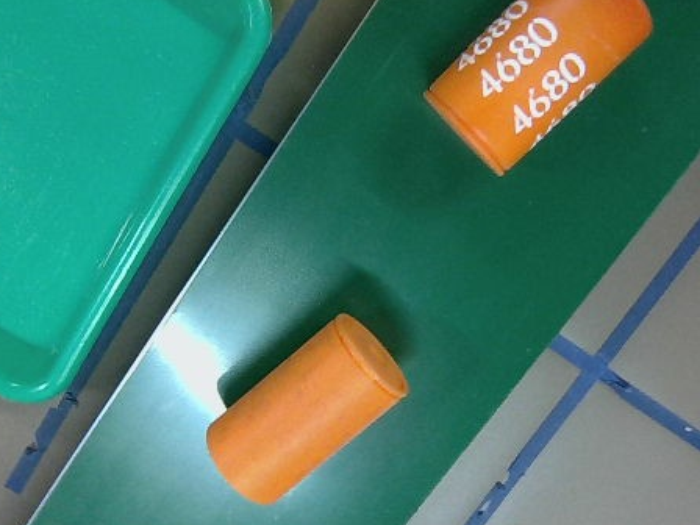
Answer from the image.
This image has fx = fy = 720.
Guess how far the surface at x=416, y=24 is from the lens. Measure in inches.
About 11.8 in from the camera.
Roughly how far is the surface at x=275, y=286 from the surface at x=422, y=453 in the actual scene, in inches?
Around 4.1 in.
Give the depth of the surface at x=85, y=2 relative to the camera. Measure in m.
About 0.369 m from the camera.
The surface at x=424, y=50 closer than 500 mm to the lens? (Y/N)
Y
